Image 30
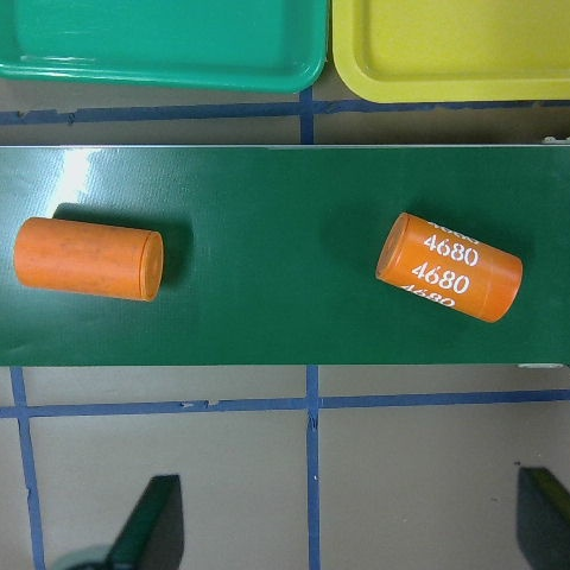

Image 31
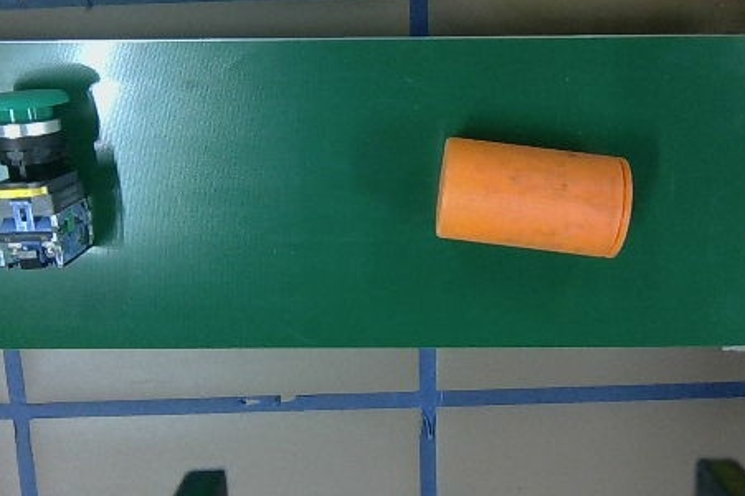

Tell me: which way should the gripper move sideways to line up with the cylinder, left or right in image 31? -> right
